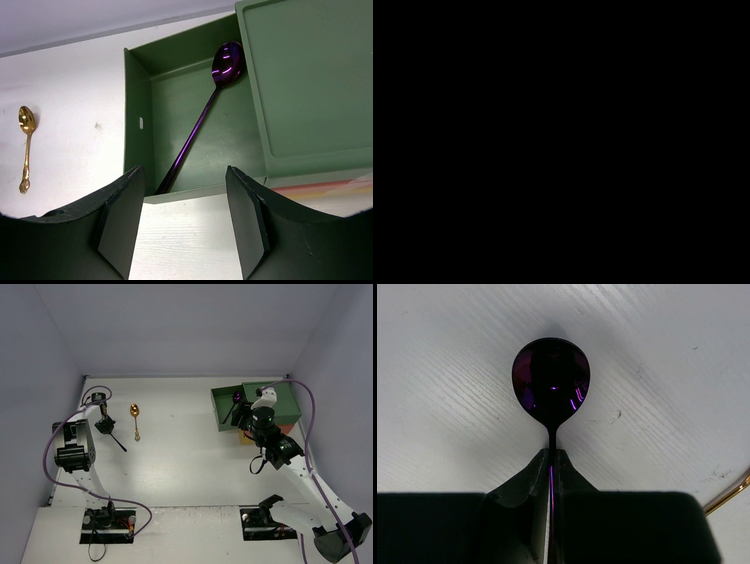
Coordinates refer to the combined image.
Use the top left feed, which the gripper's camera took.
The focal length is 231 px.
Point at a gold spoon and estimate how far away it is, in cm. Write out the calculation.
Pixel: (27, 120)
Opposite edges: (27, 107), (27, 189)
Span in pixels = 189 - 107 = 82 px
Actual span ≈ 19.2 cm
Depth = focal length × actual span / span in pixels = 231 × 19.2 / 82 = 54.1 cm
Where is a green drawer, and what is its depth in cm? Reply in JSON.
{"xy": [135, 116], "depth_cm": 26.1}
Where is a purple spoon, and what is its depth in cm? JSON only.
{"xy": [227, 64], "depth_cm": 26.9}
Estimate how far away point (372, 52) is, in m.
0.185
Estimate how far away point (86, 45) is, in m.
0.601
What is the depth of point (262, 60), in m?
0.210
